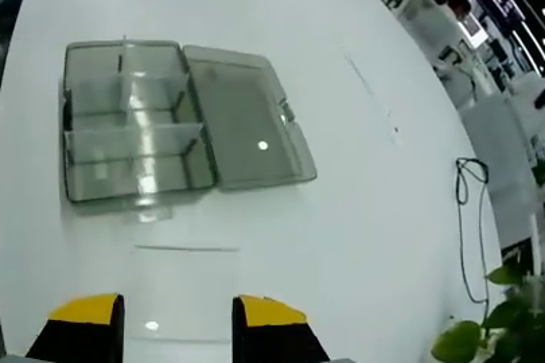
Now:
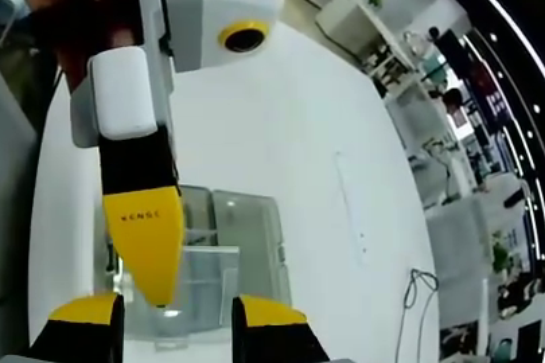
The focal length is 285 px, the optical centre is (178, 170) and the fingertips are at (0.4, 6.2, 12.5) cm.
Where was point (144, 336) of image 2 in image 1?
[121, 209]
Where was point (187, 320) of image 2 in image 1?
[174, 186]
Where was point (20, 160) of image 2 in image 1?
out of view
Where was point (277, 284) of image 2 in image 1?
[289, 139]
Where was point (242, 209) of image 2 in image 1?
[228, 68]
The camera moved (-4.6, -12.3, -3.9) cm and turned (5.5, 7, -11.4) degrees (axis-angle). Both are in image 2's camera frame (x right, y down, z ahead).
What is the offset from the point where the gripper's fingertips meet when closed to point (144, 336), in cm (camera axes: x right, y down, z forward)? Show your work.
In image 1: (121, 209)
Lens distortion: too large to triangulate
Estimated depth ≈ 22.6 cm
Right of the camera ≈ -3.1 cm
Down from the camera ≈ 15.2 cm
Offset = (right, down, depth) - fingertips = (-3.1, 15.2, 22.6) - (0.4, 6.2, 12.5) = (-3.5, 9.0, 10.1) cm
Between the fingers? no
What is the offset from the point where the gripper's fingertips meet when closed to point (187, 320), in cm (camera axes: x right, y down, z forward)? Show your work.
In image 1: (174, 186)
Lens distortion: too large to triangulate
Estimated depth ≈ 27.7 cm
Right of the camera ≈ 1.0 cm
Down from the camera ≈ 16.3 cm
Offset = (right, down, depth) - fingertips = (1.0, 16.3, 27.7) - (0.4, 6.2, 12.5) = (0.6, 10.1, 15.2) cm
Between the fingers? no
